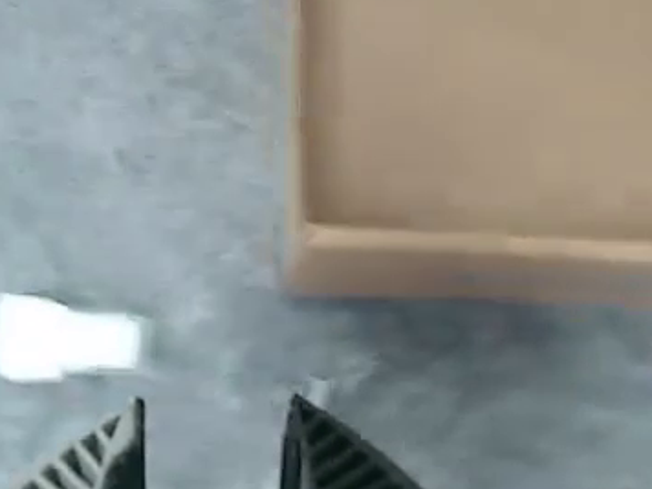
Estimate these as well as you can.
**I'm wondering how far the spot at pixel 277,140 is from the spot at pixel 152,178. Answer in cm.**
3.7 centimetres.

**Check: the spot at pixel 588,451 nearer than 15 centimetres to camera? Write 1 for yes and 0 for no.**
0

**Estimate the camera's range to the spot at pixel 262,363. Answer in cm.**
22.6 centimetres.

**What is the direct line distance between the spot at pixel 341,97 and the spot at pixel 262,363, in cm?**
7.9 centimetres.

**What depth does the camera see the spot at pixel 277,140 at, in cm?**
23.6 centimetres.

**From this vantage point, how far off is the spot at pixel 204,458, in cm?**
21.7 centimetres.

